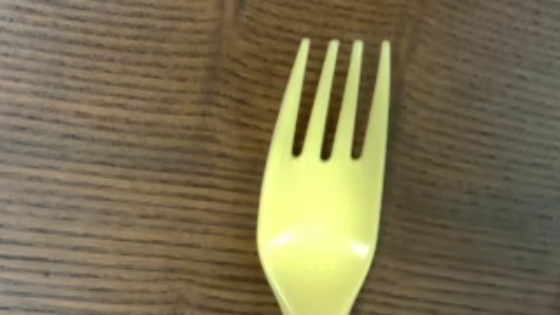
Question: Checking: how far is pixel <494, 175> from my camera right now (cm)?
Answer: Pixel <494, 175> sits about 12.7 centimeters away.

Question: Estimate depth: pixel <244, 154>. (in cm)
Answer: Looks like 11.8 centimeters.

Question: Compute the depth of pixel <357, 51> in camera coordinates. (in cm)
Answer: It's 11.7 centimeters away.

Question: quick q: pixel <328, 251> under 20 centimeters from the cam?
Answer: Yes

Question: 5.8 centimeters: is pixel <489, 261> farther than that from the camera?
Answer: Yes

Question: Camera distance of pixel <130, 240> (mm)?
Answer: Estimated at 118 millimeters.

